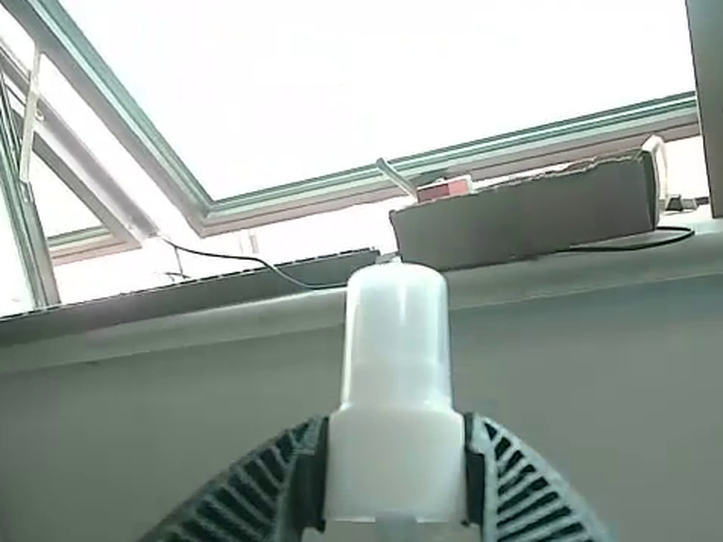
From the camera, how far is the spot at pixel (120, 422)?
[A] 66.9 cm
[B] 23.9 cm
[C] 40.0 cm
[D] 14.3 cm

A

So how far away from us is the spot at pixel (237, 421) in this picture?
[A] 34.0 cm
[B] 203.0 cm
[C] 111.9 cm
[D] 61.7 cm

D

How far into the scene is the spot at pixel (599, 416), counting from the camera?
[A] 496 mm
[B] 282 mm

A

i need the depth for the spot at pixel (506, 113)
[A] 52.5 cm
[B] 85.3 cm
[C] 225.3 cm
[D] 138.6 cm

B

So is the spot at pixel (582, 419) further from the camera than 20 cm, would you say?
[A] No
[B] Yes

B

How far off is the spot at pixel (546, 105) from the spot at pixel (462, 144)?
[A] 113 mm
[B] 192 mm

A

